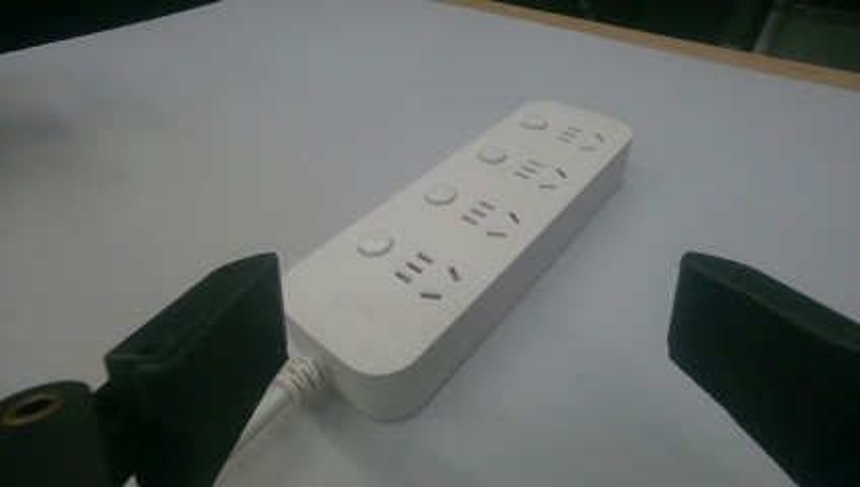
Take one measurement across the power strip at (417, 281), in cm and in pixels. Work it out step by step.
Physical size: about 7.3 cm
Endpoints: (354, 224), (482, 340)
Size in pixels = sqrt((482 - 354)^2 + (340 - 224)^2) = 173 px
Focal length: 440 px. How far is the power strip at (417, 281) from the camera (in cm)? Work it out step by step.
Depth = focal length * physical size / size in pixels = 440 * 7.3 / 173 = 18.6 cm
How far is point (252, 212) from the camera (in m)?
0.254
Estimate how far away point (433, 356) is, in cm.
15.1
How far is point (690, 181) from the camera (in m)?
0.261
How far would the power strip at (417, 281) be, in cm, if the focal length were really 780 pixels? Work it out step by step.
Depth = focal length * physical size / size in pixels = 780 * 7.3 / 173 = 32.9 cm
